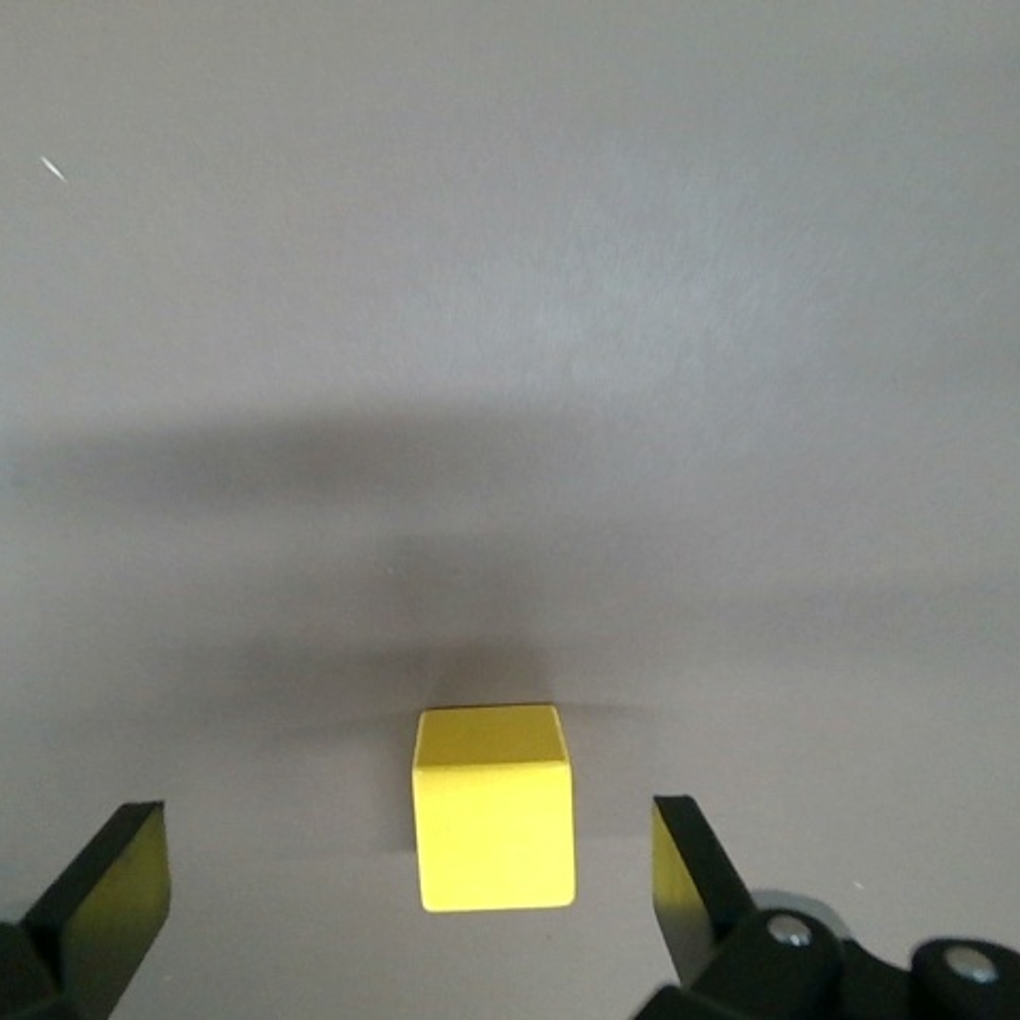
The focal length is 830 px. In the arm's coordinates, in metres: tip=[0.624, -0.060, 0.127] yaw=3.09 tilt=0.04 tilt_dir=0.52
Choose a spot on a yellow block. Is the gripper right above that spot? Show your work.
Yellow block: at (489, 766)
Going straight down, the gripper lands at: (444, 631)
Error right in the picture ≈ 0.015 m
Error up in the picture ≈ -0.028 m
Picture right, in the arm's axes = (cos(yaw), sin(yaw)) = (cos(3.09), sin(3.09)) = (-0.999, 0.052)
Picture up, in the arm's axes = (-sin(yaw), cos(yaw)) = (-0.052, -0.999)
Move = error right × picture right + error up × picture up = 0.015 × (-0.999, 0.052) + (-0.028) × (-0.052, -0.999) = (-0.014, 0.029) m
Target = tip + move = (0.624, -0.060) + (-0.014, 0.029) = (0.610, -0.031) m
Distance to move = √((-0.014)² + 0.029²) = 0.032 m
Lined up (within 0.02 m)? 0.032 ≥ 0.02, so no
